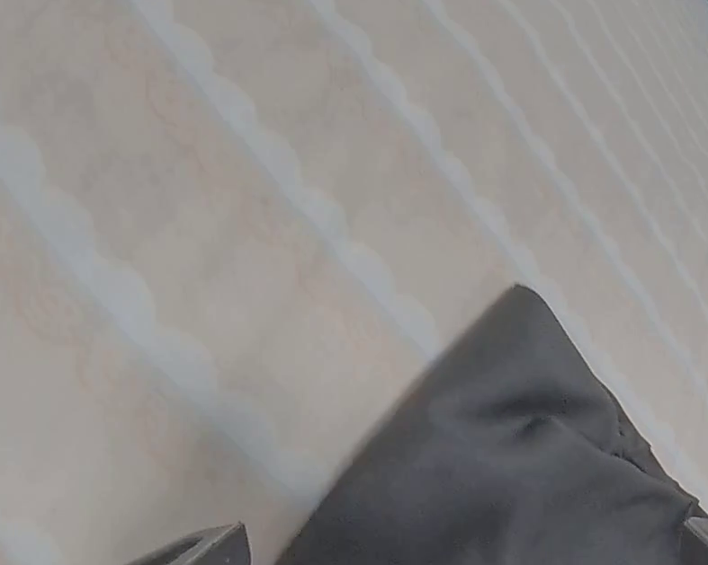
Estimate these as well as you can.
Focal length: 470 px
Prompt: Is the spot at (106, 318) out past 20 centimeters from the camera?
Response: no

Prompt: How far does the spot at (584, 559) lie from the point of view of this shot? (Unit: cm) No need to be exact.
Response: about 18 centimeters

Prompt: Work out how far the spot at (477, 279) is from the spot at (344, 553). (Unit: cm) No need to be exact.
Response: about 13 centimeters

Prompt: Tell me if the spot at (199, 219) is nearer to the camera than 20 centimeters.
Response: yes

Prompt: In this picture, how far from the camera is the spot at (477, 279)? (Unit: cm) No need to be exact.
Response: about 22 centimeters

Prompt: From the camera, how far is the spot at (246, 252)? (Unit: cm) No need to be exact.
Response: about 17 centimeters

